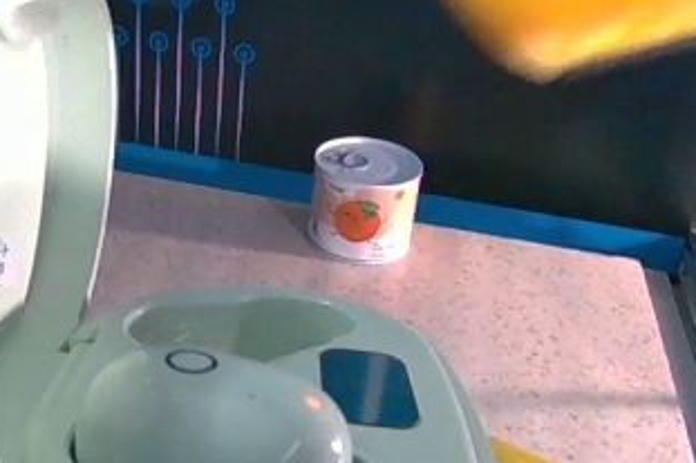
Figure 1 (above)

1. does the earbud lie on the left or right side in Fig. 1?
left
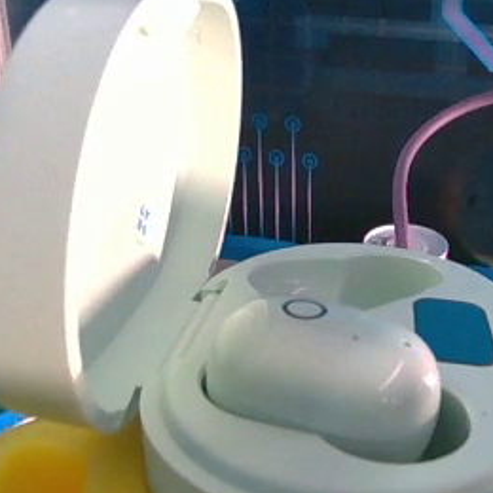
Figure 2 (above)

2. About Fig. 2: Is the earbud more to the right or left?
right
